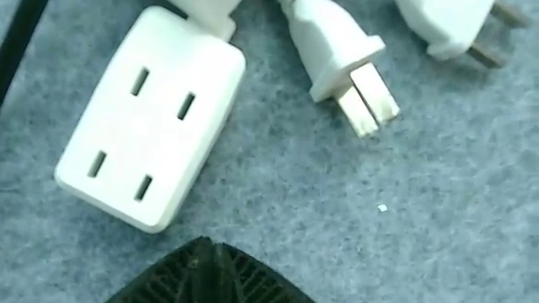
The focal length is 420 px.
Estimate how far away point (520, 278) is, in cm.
12.6
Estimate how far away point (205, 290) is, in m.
0.113
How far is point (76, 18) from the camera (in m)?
0.119
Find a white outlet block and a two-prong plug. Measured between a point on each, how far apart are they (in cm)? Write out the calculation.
White outlet block: pixel (153, 119), depth: about 10.2 cm
Two-prong plug: pixel (337, 52), depth: about 10.3 cm
Gap across the image: about 4.7 cm
Depth gap = 10.3 - 10.2 = 0.1 cm
Total distance = sqrt(gap across the image^2 + depth gap^2) = sqrt(4.7^2 + 0.1^2) = 4.7 cm
